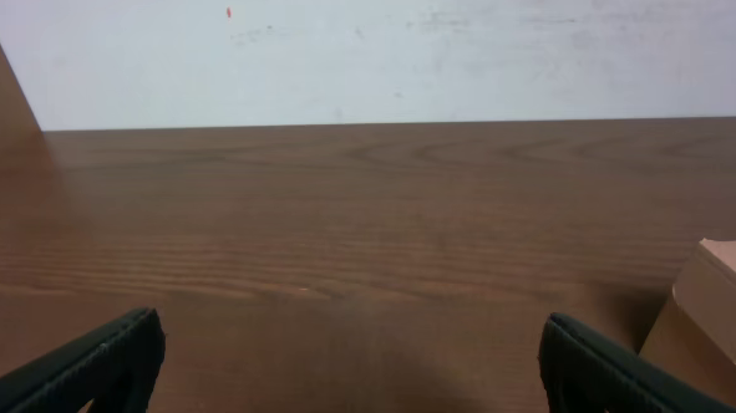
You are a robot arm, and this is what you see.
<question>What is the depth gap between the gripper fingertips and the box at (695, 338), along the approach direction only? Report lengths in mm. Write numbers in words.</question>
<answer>ninety-one millimetres</answer>
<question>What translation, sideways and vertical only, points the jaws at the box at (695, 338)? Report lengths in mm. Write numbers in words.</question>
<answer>one hundred ninety millimetres to the right, then ninety-eight millimetres down</answer>
